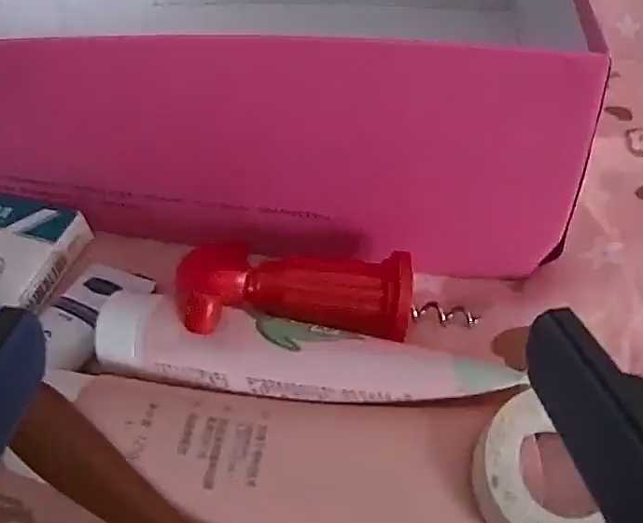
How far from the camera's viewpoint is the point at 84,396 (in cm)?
17.1

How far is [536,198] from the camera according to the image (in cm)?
18.3

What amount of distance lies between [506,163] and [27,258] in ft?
0.631

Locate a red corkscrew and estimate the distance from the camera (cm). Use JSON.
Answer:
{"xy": [297, 289], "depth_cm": 19.6}

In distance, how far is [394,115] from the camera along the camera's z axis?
6.62 inches

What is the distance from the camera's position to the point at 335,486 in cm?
16.2

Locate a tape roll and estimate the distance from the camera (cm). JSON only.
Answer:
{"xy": [530, 486], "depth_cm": 16.9}

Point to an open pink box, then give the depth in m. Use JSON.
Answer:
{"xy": [269, 126], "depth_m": 0.181}

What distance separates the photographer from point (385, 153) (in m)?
0.180

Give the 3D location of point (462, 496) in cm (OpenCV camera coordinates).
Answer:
(4.4, 7.5, 16.6)

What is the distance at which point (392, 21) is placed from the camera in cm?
37.1

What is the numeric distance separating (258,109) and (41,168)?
111mm

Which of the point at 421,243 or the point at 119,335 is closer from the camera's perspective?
the point at 119,335

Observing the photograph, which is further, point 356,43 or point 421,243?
point 421,243

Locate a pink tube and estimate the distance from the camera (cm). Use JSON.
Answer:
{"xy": [306, 360], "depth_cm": 17.3}

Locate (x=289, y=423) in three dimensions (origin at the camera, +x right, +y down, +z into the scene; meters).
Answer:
(-0.009, 0.051, 0.174)

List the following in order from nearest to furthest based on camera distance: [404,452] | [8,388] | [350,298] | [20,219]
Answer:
1. [8,388]
2. [404,452]
3. [350,298]
4. [20,219]

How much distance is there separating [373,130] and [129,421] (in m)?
0.118

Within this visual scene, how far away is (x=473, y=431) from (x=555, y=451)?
32 millimetres

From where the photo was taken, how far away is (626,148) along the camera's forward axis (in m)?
0.290

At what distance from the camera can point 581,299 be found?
8.72 inches
